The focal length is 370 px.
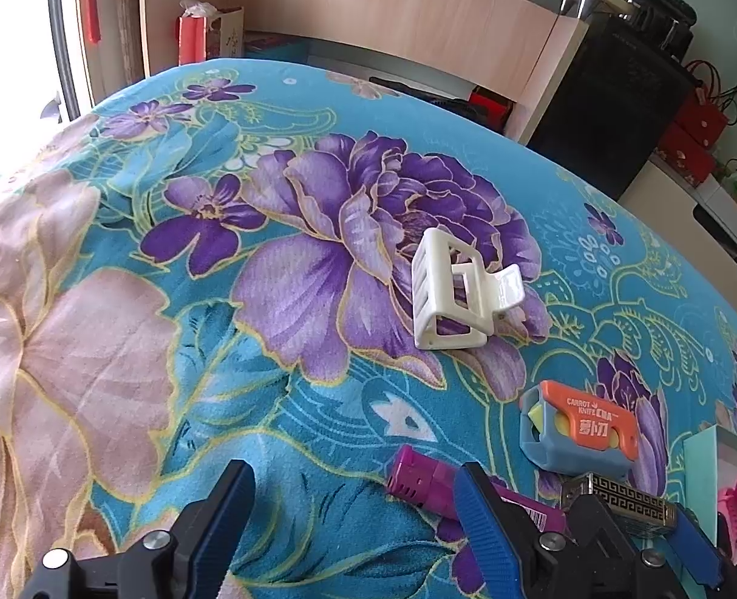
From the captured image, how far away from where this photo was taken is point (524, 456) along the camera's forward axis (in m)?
0.147

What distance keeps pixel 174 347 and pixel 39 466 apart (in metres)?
0.081

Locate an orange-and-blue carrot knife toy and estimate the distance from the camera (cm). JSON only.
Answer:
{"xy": [578, 429], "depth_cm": 14.1}

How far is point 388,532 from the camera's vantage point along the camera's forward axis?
0.380ft

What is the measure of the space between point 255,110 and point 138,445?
0.267 meters

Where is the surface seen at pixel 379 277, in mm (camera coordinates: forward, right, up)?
(188, 6, 11)

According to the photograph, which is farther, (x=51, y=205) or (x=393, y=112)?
(x=393, y=112)

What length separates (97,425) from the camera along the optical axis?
112 mm

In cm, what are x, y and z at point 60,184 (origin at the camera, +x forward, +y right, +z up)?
(17.5, -19.6, 8.8)

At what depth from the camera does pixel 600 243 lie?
10.38 inches

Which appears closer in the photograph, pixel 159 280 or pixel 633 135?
pixel 159 280

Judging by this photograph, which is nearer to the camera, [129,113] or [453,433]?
[453,433]

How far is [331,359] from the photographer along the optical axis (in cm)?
15.5

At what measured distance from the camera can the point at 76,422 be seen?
0.360 feet

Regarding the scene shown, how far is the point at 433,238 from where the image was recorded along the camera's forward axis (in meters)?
0.173

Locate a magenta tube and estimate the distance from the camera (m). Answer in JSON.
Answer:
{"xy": [430, 483], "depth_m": 0.121}

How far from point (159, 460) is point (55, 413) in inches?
2.16

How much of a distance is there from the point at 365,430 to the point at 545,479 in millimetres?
88

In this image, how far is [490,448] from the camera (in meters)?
0.145
